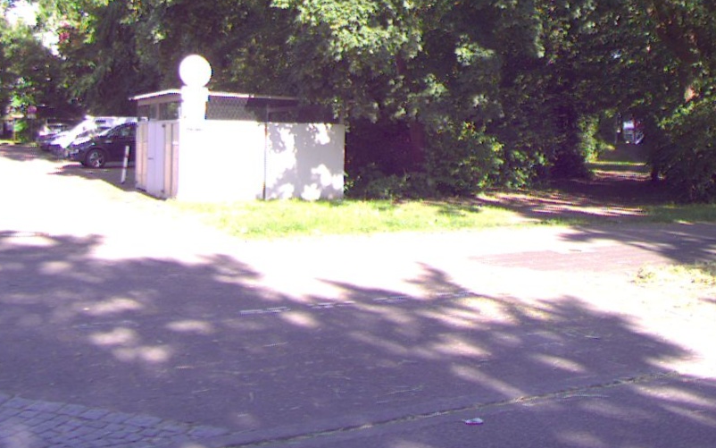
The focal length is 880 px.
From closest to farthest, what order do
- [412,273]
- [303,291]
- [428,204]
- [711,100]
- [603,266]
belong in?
[303,291] < [412,273] < [603,266] < [428,204] < [711,100]

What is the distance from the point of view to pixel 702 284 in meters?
9.24

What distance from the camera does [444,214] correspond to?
1439cm

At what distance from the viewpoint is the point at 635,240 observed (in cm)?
1226

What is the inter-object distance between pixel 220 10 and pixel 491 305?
1490 centimetres

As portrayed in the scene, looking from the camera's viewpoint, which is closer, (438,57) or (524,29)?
(524,29)

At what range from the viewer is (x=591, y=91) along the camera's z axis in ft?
129

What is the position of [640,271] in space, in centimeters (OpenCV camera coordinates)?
(314, 50, 983)

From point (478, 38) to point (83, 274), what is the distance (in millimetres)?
10391

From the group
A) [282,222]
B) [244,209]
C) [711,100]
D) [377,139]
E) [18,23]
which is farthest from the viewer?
[18,23]

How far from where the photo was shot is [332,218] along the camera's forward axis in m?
13.1

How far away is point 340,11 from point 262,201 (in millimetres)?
3425

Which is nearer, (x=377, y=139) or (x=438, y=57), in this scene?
(x=438, y=57)

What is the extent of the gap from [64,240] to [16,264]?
188 cm

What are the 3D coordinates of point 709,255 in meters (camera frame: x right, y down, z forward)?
(4.24, 0.35, 10.62)

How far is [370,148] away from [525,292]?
47.9 ft

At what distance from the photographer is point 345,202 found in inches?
625

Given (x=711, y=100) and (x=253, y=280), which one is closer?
(x=253, y=280)

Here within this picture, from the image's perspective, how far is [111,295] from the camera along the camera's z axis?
25.6ft

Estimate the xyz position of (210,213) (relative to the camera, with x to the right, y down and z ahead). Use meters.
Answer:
(-2.28, -0.16, 13.63)

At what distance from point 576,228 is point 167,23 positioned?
419 inches

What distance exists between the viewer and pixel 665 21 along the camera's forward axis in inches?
919

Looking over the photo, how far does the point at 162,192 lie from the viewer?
1751 centimetres
